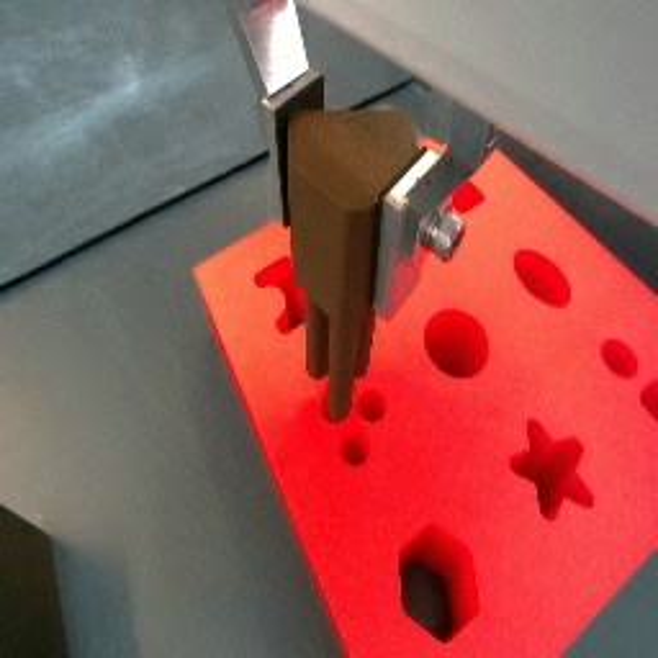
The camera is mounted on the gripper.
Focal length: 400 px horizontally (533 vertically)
Operator: The point at (353,625) and the point at (268,376): distance? Measure in centimeters.
Robot: 9.9
Operator: What is the distance between the camera and the point at (510,150)? Measure in centimeters.
Robot: 36.0
Operator: Please tell me the depth of the point at (389,248) as seen from the camera. Measure in centimeters.
Robot: 11.6
Operator: how much farther is the point at (88,96) compared to the point at (353,625)
Measure in centimeters.
Robot: 16.6
Operator: So how far is the point at (510,150) from the point at (88,96)? Measure in centimeters.
Robot: 36.6
Operator: Could you estimate how far the point at (268,376) is from the camera? Measure in centimeters.
Robot: 21.8
